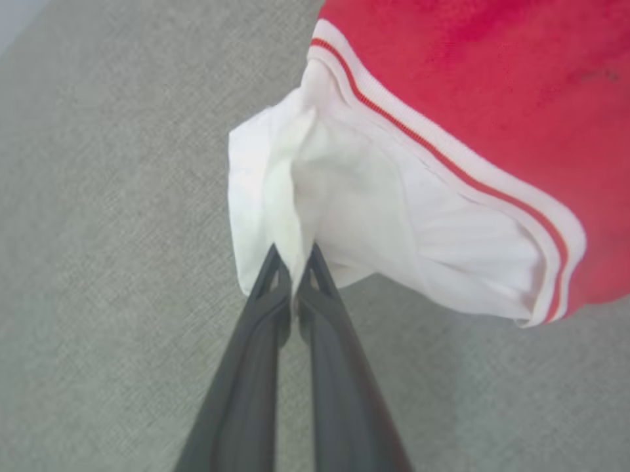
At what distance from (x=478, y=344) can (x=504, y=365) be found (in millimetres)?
14

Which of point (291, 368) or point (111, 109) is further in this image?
point (111, 109)

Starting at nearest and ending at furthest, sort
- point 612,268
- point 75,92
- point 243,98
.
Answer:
point 612,268
point 243,98
point 75,92

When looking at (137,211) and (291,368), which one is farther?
(137,211)

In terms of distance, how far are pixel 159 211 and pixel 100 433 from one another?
11.8cm

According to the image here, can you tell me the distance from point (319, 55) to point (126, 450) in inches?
8.52

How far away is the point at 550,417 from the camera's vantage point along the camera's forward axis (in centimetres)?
13.7

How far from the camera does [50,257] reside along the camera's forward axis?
0.179 meters

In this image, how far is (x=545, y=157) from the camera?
5.10 inches

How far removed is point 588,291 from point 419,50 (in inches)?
5.06

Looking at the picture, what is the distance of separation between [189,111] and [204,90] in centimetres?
1.4

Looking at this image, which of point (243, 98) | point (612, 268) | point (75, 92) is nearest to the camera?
point (612, 268)

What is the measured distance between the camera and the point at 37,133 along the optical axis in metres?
0.199

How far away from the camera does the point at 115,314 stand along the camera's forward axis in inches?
6.51

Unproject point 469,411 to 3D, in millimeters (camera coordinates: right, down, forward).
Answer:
(67, 76, 139)

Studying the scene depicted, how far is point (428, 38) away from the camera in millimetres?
149

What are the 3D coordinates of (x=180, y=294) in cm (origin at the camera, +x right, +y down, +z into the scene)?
(-6.8, 2.9, 16.0)

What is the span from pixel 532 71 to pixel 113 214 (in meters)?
0.221

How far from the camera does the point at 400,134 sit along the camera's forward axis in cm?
14.3

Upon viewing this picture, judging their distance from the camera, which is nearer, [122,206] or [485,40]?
[485,40]

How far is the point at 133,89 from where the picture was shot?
18.6cm

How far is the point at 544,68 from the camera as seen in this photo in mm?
137

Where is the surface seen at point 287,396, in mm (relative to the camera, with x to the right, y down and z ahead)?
(-13, 73, 147)
